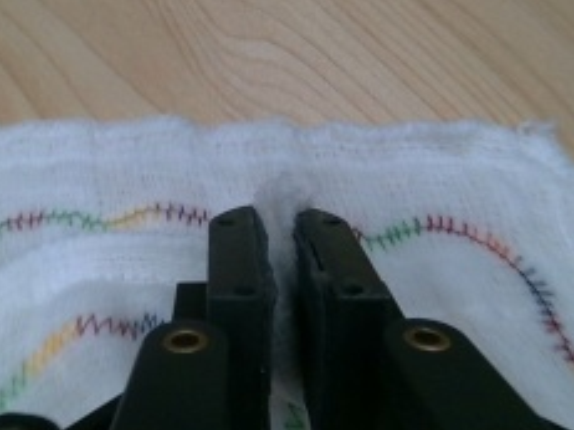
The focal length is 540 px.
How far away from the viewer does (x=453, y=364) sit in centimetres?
6.8

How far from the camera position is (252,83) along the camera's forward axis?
148 millimetres

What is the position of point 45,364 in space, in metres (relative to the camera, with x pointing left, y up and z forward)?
(0.039, -0.024, 0.083)

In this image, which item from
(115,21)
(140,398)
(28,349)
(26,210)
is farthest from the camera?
(115,21)

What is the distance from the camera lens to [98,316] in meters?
0.09

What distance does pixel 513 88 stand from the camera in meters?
0.16

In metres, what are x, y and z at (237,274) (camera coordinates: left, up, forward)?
(0.008, -0.009, 0.080)

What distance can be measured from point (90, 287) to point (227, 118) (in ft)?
0.22

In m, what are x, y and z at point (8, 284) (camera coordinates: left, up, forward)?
(0.050, -0.012, 0.092)

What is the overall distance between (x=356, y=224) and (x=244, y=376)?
53 mm

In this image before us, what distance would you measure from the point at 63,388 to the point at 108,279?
0.067ft

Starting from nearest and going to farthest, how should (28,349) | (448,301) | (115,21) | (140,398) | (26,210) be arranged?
1. (140,398)
2. (28,349)
3. (26,210)
4. (448,301)
5. (115,21)

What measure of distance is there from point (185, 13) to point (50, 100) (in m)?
0.05

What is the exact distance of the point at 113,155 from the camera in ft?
0.39

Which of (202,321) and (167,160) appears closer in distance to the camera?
(202,321)

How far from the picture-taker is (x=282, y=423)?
90mm

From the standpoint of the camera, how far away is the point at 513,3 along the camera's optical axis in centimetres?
17.0

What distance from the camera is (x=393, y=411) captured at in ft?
0.24

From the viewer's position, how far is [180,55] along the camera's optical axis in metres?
0.15

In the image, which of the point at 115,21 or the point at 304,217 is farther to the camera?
the point at 115,21

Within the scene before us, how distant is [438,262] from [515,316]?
2.0 cm

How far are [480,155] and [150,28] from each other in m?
0.10

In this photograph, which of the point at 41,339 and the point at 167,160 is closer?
the point at 41,339
